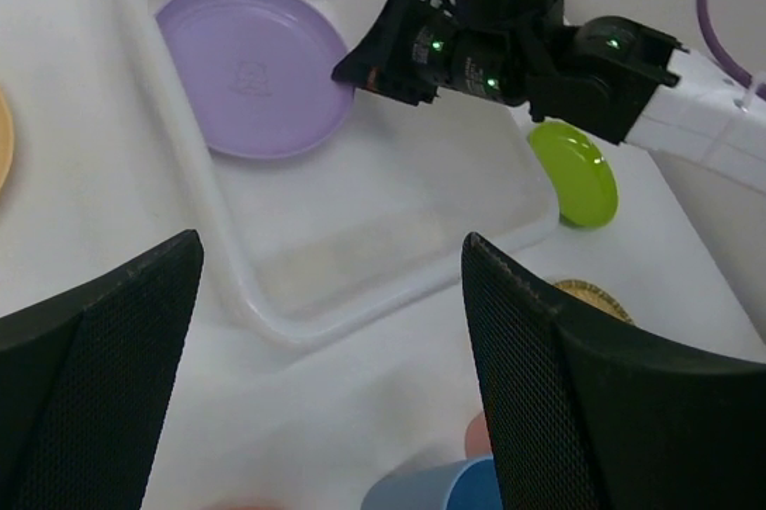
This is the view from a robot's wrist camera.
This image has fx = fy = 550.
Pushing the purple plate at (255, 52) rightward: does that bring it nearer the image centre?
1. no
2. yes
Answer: 2
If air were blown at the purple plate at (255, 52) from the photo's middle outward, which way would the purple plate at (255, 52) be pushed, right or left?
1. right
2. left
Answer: 2
